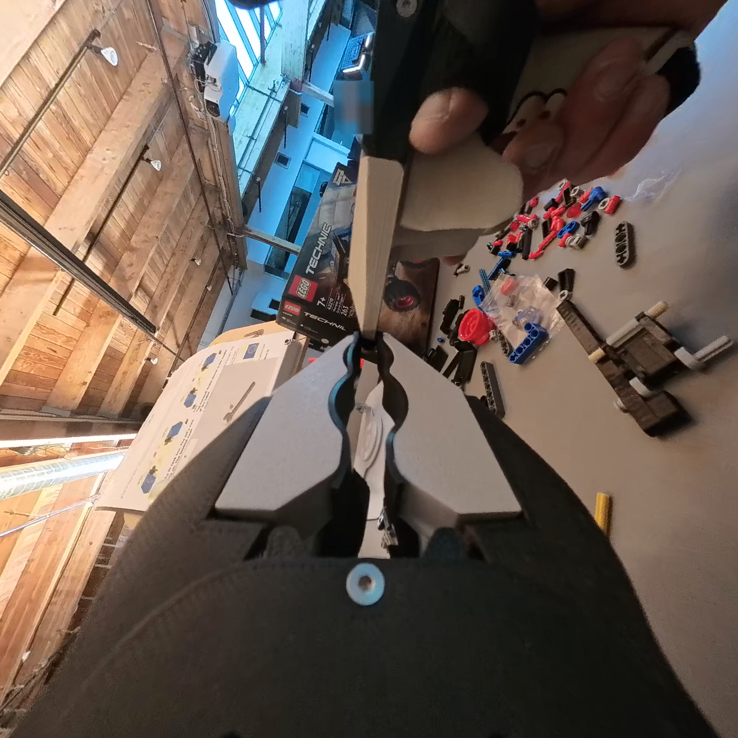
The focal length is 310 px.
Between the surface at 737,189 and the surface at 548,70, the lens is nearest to the surface at 548,70.
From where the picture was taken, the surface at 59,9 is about 98.5 in away.
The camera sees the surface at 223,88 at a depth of 144.2 in.
